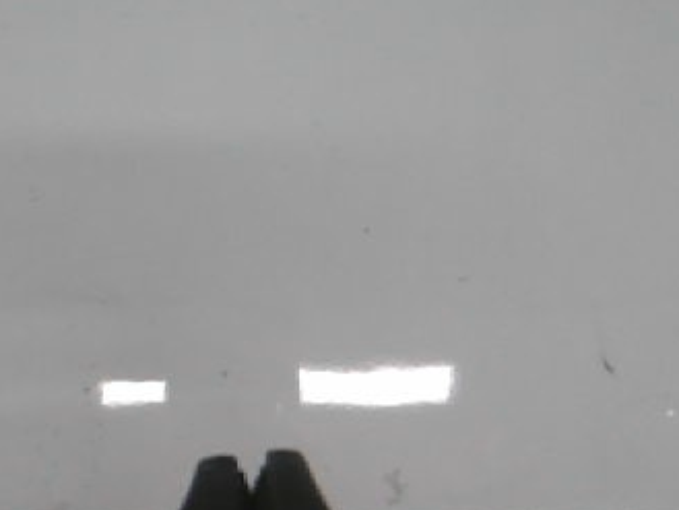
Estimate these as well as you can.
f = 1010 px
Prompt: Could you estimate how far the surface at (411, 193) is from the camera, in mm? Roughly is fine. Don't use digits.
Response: One hundred sixty-six millimetres

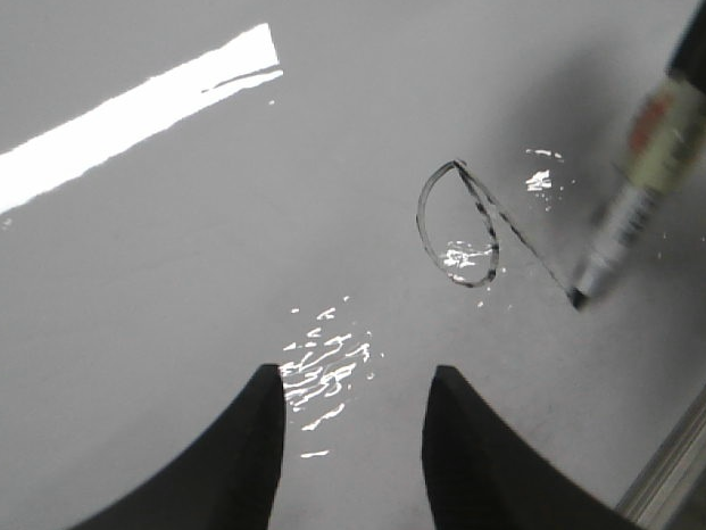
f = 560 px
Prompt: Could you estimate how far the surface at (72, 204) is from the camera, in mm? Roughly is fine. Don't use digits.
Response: One hundred eighty-four millimetres

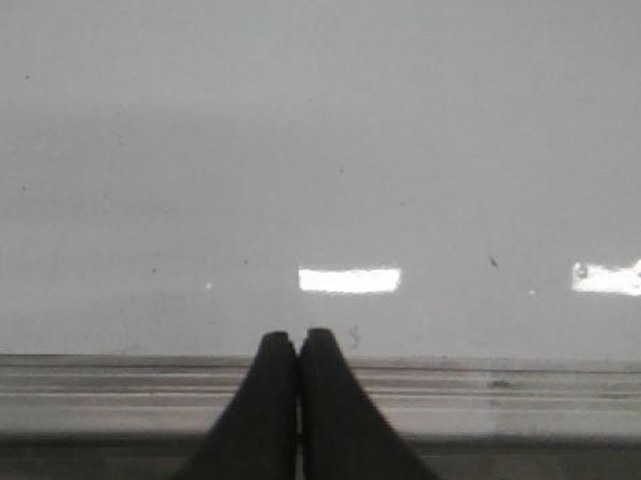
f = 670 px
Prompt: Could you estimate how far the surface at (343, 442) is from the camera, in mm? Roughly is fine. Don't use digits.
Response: Eighty millimetres

